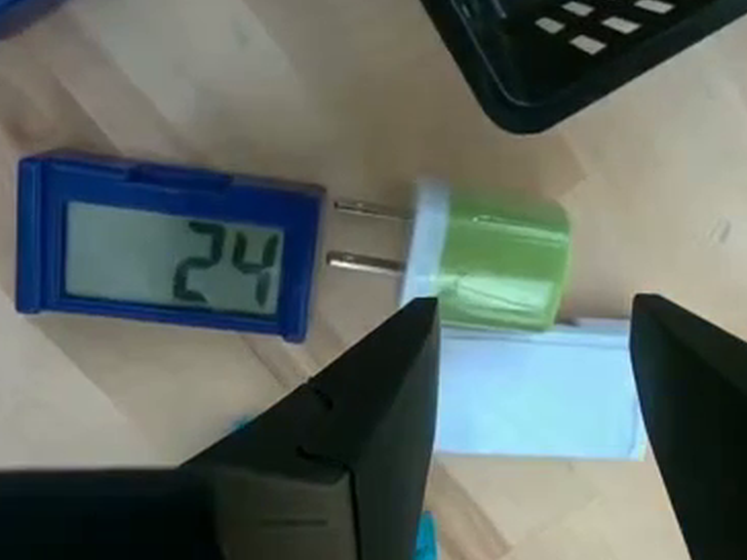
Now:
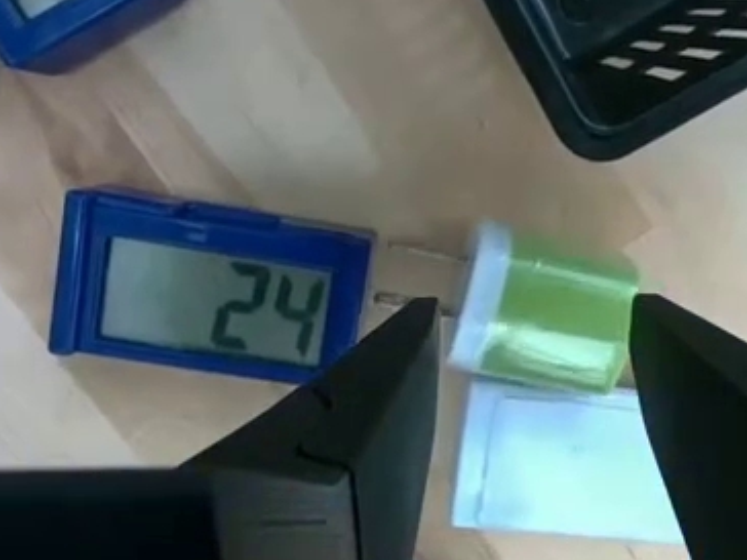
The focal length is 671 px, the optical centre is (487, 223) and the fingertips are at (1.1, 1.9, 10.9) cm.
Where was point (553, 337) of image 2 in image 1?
[492, 282]
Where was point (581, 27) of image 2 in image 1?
out of view
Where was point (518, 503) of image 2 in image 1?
[469, 429]
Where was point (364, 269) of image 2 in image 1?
[314, 225]
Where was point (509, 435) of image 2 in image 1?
[458, 371]
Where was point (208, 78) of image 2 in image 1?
[150, 39]
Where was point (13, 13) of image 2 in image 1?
out of view
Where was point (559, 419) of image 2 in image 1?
[501, 355]
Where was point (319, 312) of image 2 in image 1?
[274, 266]
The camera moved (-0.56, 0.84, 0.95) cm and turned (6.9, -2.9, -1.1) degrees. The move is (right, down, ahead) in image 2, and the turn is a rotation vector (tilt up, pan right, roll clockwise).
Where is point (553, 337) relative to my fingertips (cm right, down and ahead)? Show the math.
In image 1: (492, 282)
Lens distortion: small
With the camera's turn undone = (492, 282) rotated by (-6.9, 2.9, 1.1) degrees = (525, 365)
Parallax in x = 525 - 553 = -28 px
Pixels from centre = 525 - 487 = 38 px
Depth = (focal length × move right - pixels from centre × move ahead) / parallax = (671 × (-0.56) - 38 × 0.95) / (-28) = (-375.76 - 36.1) / (-28) = -411.86 / (-28) = 14.7 cm
Right of the camera = (x - centre x) × depth / focal length = (553 - 487) × 14.7 / 671 = 1.4 cm
Down from the camera = (y - centre y) × depth / focal length = (337 - 223) × 14.7 / 671 = 2.5 cm
From the fingertips = (right, down, depth) - fingertips = (1.4, 2.5, 14.7) - (1.1, 1.9, 10.9) = (0.3, 0.6, 3.8) cm
Between the fingers? no
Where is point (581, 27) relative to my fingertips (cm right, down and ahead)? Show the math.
In image 1: out of view, so can't triangulate
Depth by eye ≈ 15.2 cm
Right of the camera = (x - centre x) × depth / focal length = (581 - 487) × 15.2 / 671 = 2.1 cm
Down from the camera = (y - centre y) × depth / focal length = (27 - 223) × 15.2 / 671 = -4.4 cm
From the fingertips = (right, down, depth) - fingertips = (2.1, -4.4, 15.2) - (1.1, 1.9, 10.9) = (1.0, -6.3, 4.3) cm
Between the fingers? no
